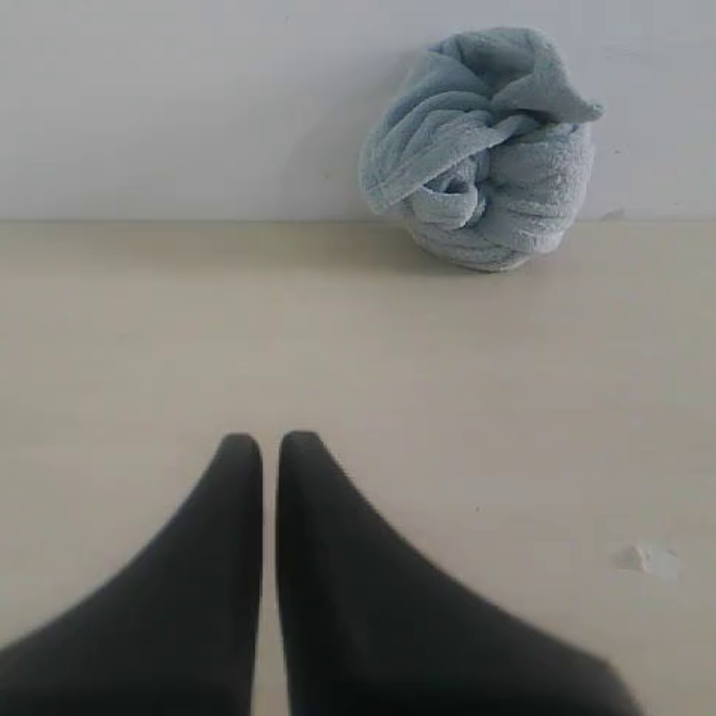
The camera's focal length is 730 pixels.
Q1. How wide is the towel from the gripper's point of view?
A1. 156 mm.

